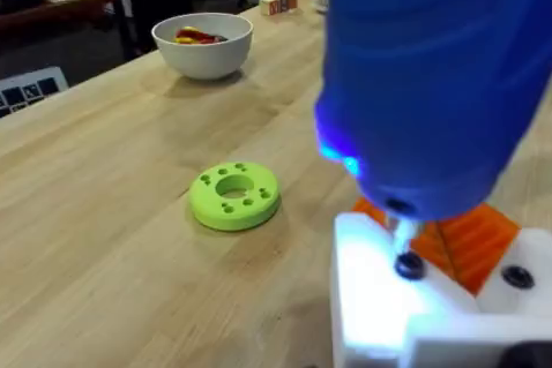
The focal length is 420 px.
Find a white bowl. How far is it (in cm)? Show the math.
Location: (209, 61)
Endpoints: (157, 46), (250, 46)
Size in pixels = 250 - 157 = 93 px
Real size ≈ 13.2 cm
Depth = focal length · real size / size in pixels = 420 · 13.2 / 93 = 59.6 cm
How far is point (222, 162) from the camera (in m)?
0.485
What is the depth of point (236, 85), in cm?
65.0
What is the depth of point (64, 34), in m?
3.334
